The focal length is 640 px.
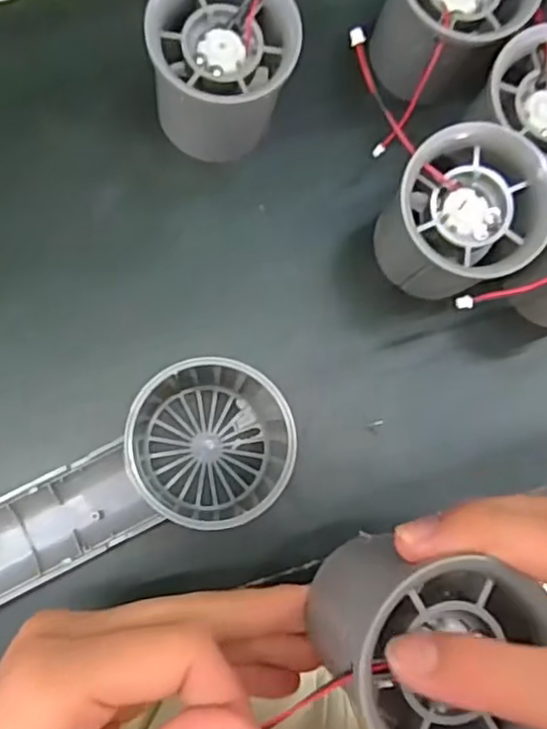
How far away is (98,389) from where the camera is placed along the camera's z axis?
0.879ft

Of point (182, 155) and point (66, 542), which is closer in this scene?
point (66, 542)

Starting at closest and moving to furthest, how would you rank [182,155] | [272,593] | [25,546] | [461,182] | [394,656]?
[394,656]
[272,593]
[25,546]
[461,182]
[182,155]

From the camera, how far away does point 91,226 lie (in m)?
0.28

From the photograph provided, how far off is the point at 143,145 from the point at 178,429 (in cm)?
12.7

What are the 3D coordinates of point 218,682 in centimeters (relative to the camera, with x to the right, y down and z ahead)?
(-1.4, 8.3, 16.3)

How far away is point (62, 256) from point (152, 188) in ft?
0.16

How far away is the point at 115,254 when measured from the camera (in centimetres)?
27.7

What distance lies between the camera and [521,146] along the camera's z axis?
242 mm

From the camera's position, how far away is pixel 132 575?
260 mm

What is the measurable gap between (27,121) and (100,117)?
32 mm

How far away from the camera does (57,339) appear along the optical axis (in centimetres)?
26.8

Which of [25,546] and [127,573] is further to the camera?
[127,573]

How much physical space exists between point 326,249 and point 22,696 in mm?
212

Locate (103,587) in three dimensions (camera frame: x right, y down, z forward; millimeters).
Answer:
(-70, 92, 254)

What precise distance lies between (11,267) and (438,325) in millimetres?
188

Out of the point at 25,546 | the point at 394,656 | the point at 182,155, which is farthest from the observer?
the point at 182,155

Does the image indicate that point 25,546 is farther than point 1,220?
No

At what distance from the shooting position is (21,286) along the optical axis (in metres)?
0.27

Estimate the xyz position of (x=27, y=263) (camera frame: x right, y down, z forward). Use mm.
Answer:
(-106, -43, 269)

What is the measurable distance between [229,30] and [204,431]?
0.16 meters

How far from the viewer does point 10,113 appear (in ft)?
0.92

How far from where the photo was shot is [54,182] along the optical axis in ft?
0.91
